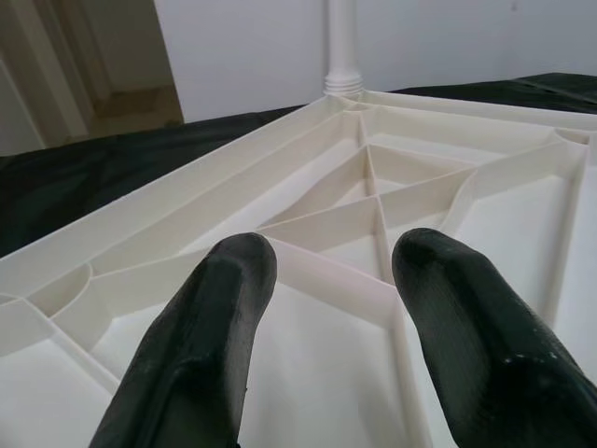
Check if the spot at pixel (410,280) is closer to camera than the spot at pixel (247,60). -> Yes.
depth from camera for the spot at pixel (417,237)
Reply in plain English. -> I'd say 94 millimeters.
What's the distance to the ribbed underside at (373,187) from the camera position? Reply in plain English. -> Estimated at 260 millimeters.
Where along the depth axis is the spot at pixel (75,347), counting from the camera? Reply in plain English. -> I'd say 167 millimeters.
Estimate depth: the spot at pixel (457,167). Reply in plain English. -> Roughly 259 millimeters from the viewpoint.
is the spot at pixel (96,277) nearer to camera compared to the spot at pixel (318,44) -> Yes.
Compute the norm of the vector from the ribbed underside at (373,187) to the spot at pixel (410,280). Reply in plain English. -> 175 millimeters
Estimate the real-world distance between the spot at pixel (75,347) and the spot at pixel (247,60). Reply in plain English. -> Straight line: 433 millimeters.
